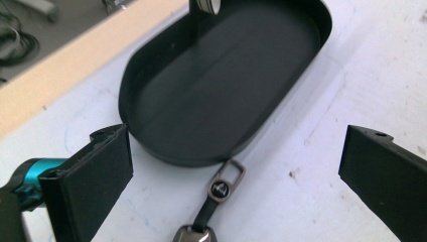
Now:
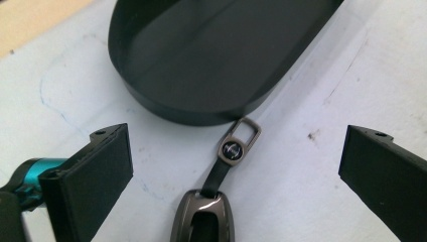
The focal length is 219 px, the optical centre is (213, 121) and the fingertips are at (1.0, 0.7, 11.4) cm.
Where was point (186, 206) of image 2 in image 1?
[179, 239]
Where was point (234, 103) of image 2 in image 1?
[223, 146]
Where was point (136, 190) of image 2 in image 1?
[139, 224]
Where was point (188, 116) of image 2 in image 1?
[181, 162]
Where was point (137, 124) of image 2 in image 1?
[141, 167]
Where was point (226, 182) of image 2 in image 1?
[214, 218]
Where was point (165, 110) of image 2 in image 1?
[163, 156]
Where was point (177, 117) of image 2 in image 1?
[174, 160]
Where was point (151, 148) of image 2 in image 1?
[152, 188]
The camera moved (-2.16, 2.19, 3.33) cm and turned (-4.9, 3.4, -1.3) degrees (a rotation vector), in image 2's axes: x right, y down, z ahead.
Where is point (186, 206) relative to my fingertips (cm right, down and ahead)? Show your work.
Same point in image 1: (179, 239)
Lens distortion: small
With the camera's turn undone = (179, 239) rotated by (4.9, -3.4, 1.3) degrees = (165, 216)
Parallax in x = 165 - 186 = -21 px
Pixels from centre = 165 - 213 = -48 px
Depth = (focal length · move right - pixels from centre · move ahead) / parallax = (219 · (-2.16) - (-48) · 3.33) / (-21) = (-473.04 - (-159.84)) / (-21) = -313.2 / (-21) = 14.9 cm
Right of the camera = (x - centre x) · depth / focal length = (186 - 213) · 14.9 / 219 = -1.8 cm
Down from the camera = (y - centre y) · depth / focal length = (206 - 121) · 14.9 / 219 = 5.8 cm
Offset = (right, down, depth) - fingertips = (-1.8, 5.8, 14.9) - (1.0, 0.7, 11.4) = (-2.8, 5.1, 3.5) cm
Between the fingers? no
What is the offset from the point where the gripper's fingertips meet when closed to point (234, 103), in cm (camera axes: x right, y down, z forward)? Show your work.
Same point in image 1: (223, 146)
Lens distortion: small
With the camera's turn undone = (223, 146) rotated by (4.9, -3.4, 1.3) degrees = (210, 127)
Parallax in x = 210 - 234 = -24 px
Pixels from centre = 210 - 213 = -3 px
Depth = (focal length · move right - pixels from centre · move ahead) / parallax = (219 · (-2.16) - (-3) · 3.33) / (-24) = (-473.04 - (-9.99)) / (-24) = -463.05 / (-24) = 19.3 cm
Right of the camera = (x - centre x) · depth / focal length = (234 - 213) · 19.3 / 219 = 1.9 cm
Down from the camera = (y - centre y) · depth / focal length = (103 - 121) · 19.3 / 219 = -1.6 cm
Offset = (right, down, depth) - fingertips = (1.9, -1.6, 19.3) - (1.0, 0.7, 11.4) = (0.9, -2.3, 7.9) cm
Between the fingers? no
